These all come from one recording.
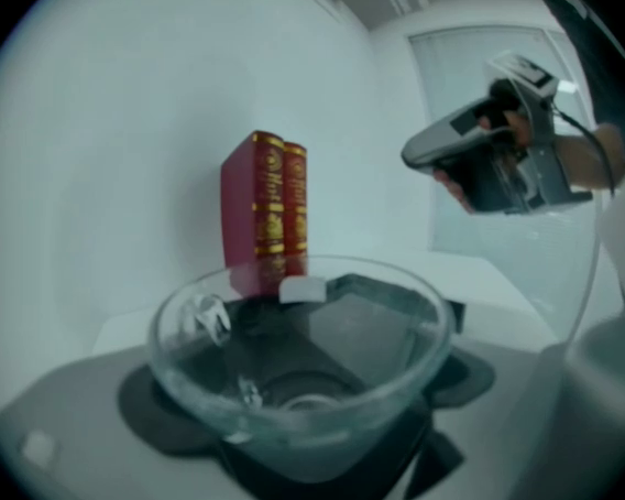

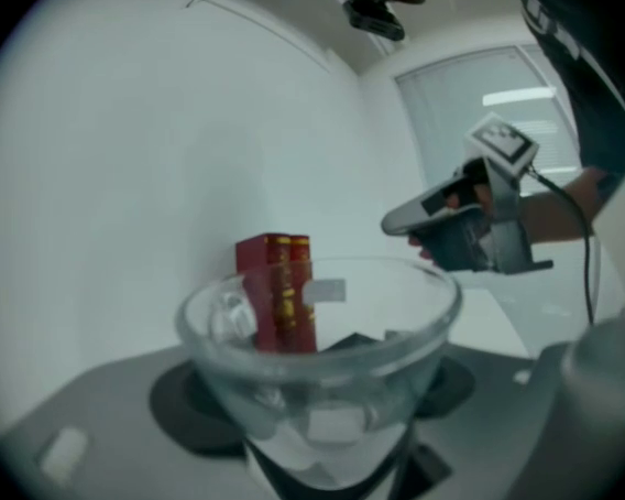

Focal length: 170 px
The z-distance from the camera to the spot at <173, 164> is 28.3 cm.
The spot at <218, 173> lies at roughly 35.5 cm from the camera.
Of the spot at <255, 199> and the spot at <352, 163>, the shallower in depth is the spot at <255, 199>.
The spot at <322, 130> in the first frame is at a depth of 50.6 cm.
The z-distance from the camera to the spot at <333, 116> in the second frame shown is 68.2 cm.
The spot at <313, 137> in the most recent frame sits 57.7 cm from the camera.
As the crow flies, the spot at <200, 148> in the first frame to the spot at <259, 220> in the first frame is 23.4 cm.
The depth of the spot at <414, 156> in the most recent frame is 91.6 cm.
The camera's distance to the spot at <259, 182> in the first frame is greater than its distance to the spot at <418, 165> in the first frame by 6.5 cm.
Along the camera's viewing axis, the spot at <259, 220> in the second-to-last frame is 21.5 cm out.
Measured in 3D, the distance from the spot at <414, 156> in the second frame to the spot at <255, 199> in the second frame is 108.0 cm.
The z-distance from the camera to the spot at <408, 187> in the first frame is 87.1 cm.
